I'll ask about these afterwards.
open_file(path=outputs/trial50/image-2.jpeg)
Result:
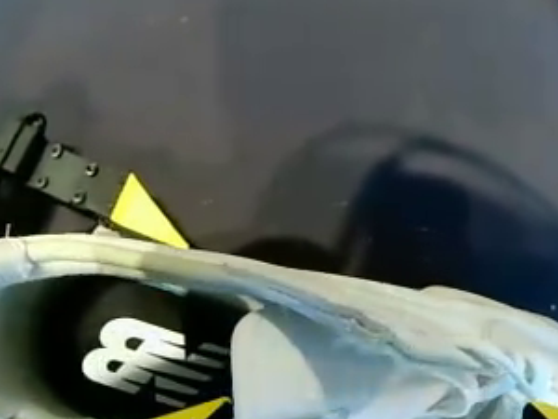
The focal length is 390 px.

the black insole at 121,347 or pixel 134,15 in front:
black insole at 121,347
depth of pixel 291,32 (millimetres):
217
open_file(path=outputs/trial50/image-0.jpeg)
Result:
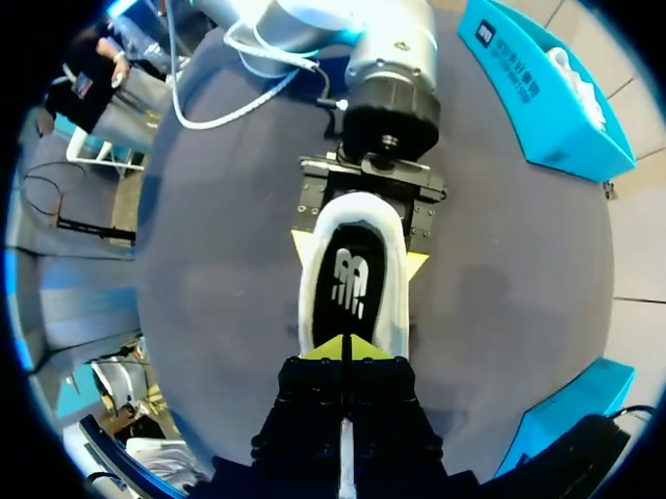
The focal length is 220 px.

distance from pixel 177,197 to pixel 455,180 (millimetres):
379
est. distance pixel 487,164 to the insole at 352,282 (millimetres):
233
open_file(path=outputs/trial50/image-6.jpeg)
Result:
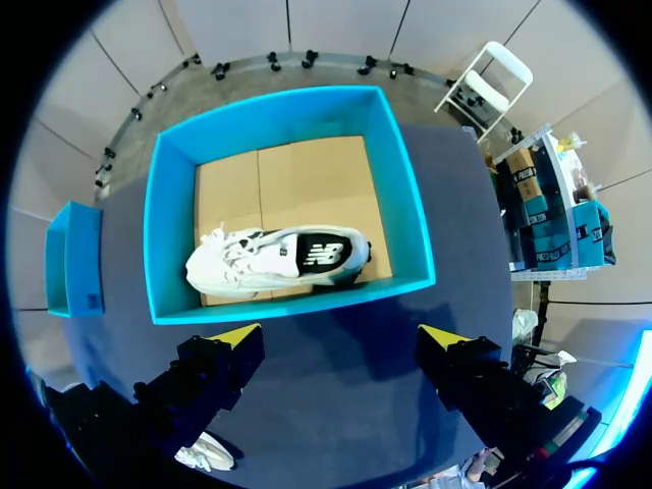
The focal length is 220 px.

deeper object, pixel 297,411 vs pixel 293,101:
pixel 297,411
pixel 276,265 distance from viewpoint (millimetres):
249
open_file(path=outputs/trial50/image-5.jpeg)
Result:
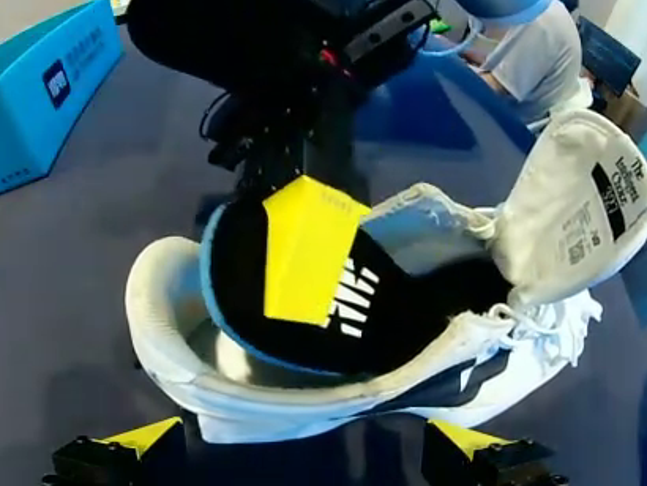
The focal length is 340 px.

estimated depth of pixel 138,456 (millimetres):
58
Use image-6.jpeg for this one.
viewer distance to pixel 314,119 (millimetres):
317
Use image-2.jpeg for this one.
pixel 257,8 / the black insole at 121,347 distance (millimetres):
196
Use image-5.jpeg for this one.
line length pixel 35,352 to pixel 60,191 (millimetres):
175
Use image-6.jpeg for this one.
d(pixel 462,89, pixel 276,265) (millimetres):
2357
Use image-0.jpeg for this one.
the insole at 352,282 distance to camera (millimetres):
188
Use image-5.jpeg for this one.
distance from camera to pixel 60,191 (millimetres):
265
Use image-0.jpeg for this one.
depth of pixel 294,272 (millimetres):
230
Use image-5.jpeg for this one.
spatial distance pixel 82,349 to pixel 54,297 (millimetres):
59
